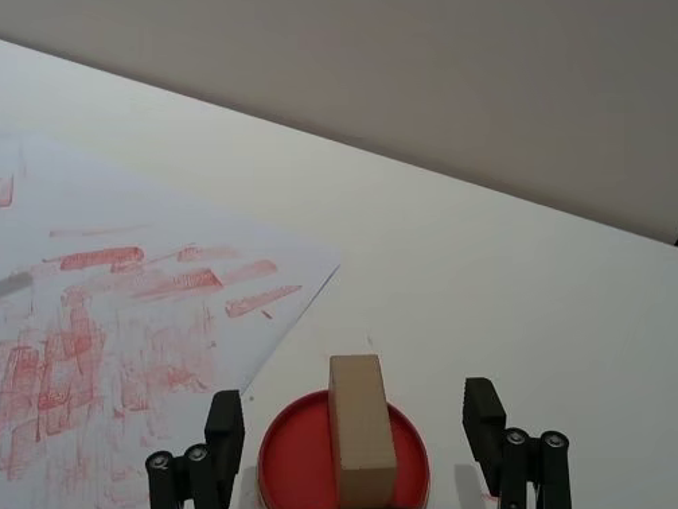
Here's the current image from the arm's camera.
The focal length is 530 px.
Operator: Is the distance from the camera to the surface at x=24, y=185 greater than the distance to the flat round red disc at x=293, y=463?
A: No B: Yes
Robot: B
Operator: Tell me how far into the scene the surface at x=269, y=139 sits, measured from the camera.
A: 38.3 cm B: 24.4 cm
Robot: A
Operator: What's the extra depth of the surface at x=638, y=311 beyond the surface at x=284, y=457?
A: 9.1 cm B: 5.0 cm
Robot: A
Operator: Please report the distance between the lens and the surface at x=667, y=461.
A: 34.0 cm B: 21.7 cm C: 13.8 cm
Robot: B
Operator: Check whether the distance from the camera to the surface at x=197, y=140 is below 20 cm.
A: Yes B: No
Robot: B
Operator: distance from the surface at x=269, y=139 to the flat round red disc at x=293, y=463?
A: 25.3 cm B: 44.2 cm
Robot: A
Operator: Between the surface at x=651, y=330 and the surface at x=24, y=185, what's the distance?
A: 17.6 cm B: 12.2 cm C: 25.4 cm D: 36.6 cm
Robot: D
